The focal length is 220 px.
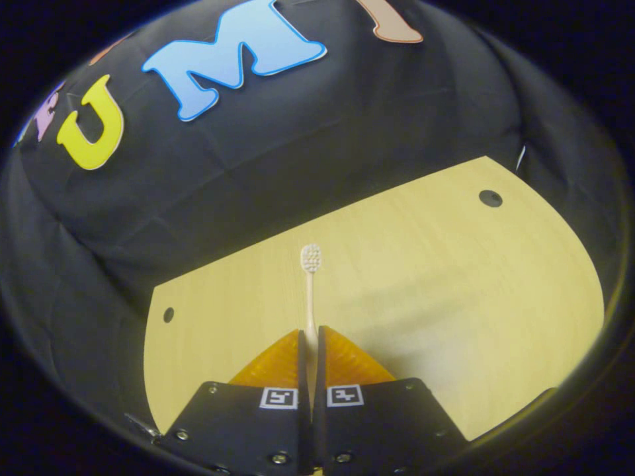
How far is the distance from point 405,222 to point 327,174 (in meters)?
0.227

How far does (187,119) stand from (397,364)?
0.625 metres

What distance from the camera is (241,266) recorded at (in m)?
0.455

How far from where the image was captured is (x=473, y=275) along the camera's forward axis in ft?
0.876

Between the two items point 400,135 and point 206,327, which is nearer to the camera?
point 206,327

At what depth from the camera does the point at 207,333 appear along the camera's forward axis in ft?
1.134

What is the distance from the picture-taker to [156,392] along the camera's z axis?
249 mm

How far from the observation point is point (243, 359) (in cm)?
29.0

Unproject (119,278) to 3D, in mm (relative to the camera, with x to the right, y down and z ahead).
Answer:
(-917, 185, 677)

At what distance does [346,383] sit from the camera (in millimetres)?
75

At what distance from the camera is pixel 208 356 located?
1.001ft

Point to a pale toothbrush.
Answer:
[310,284]

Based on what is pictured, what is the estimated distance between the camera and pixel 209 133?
15.12 inches

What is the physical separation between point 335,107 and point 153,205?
542mm

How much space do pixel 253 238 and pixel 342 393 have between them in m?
0.599

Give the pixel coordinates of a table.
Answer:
(448, 277)

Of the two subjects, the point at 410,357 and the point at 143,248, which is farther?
the point at 143,248

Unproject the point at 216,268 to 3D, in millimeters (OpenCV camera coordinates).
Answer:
(-242, 80, 480)

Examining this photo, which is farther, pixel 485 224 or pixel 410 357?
pixel 485 224
